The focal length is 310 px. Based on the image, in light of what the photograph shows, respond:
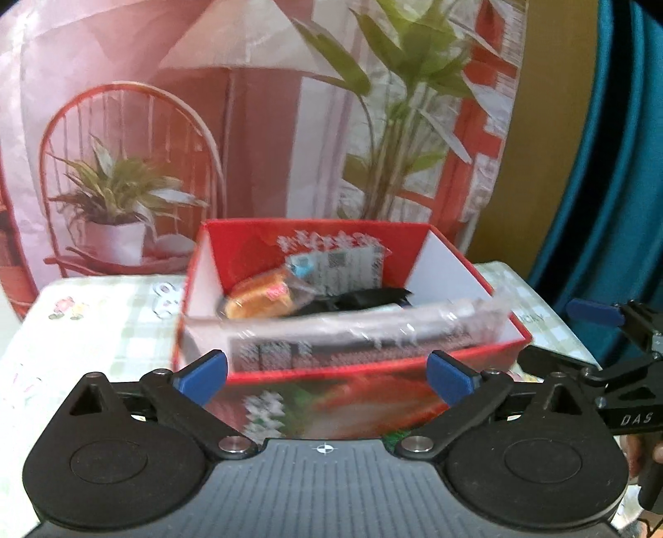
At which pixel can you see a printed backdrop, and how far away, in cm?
(249, 124), 42.9 cm

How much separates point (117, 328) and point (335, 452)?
0.41m

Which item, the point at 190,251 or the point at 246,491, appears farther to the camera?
the point at 190,251

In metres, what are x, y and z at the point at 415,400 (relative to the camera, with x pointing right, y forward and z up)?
(0.078, 0.244, -0.105)

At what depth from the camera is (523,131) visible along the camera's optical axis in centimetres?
50.8

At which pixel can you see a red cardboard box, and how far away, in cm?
(323,375), 19.4 cm

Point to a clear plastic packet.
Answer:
(373, 327)

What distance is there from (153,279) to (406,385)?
1.403 ft

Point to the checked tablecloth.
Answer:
(83, 331)

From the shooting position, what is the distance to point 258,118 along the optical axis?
0.43 metres

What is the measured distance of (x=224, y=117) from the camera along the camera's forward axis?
41.1cm

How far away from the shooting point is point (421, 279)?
419 mm

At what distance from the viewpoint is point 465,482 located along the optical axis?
1.69 inches

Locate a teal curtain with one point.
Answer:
(613, 166)

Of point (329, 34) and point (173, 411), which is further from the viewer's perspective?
point (329, 34)

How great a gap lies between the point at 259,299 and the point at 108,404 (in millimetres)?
258

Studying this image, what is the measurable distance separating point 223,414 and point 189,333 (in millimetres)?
67

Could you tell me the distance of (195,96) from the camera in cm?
37.9

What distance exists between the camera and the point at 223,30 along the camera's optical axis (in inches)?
12.76

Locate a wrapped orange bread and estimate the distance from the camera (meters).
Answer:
[261,296], 0.324 meters

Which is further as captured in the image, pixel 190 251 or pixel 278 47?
pixel 190 251

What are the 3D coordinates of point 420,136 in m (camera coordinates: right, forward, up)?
(0.170, 0.493, 0.254)

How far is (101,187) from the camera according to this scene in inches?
16.77
